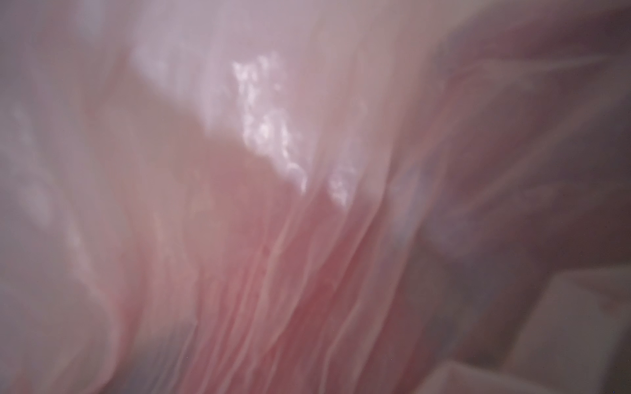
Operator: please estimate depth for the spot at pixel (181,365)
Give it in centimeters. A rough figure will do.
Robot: 8 centimeters
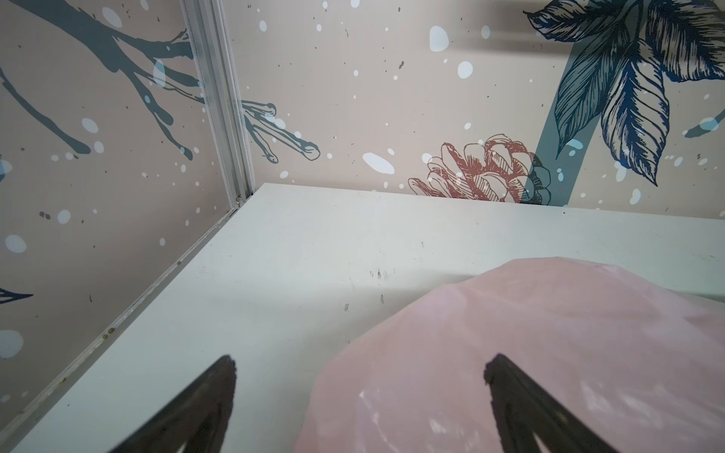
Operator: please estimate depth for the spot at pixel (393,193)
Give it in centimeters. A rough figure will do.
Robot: 51 centimeters
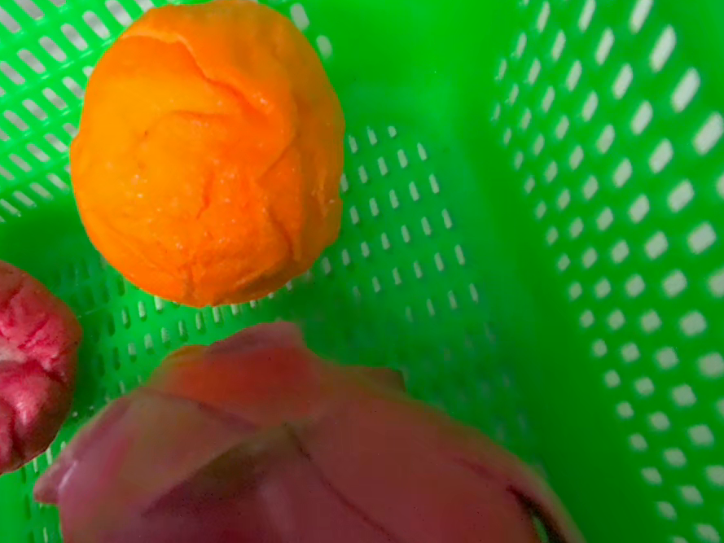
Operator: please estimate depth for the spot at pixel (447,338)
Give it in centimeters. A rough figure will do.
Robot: 17 centimeters
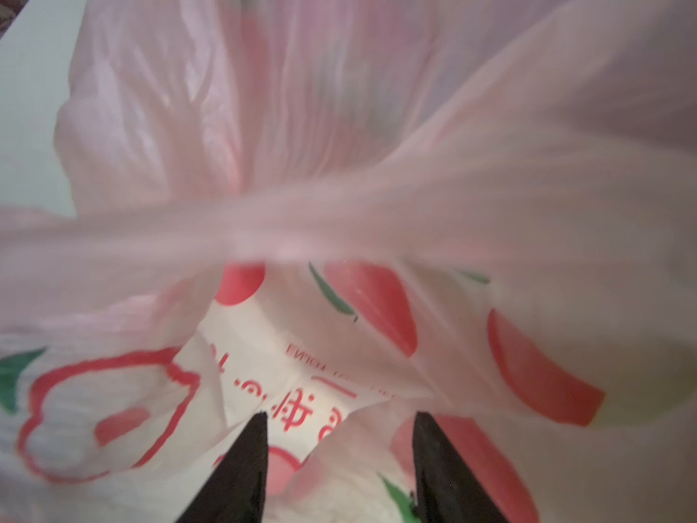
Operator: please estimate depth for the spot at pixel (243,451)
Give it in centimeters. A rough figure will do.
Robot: 8 centimeters
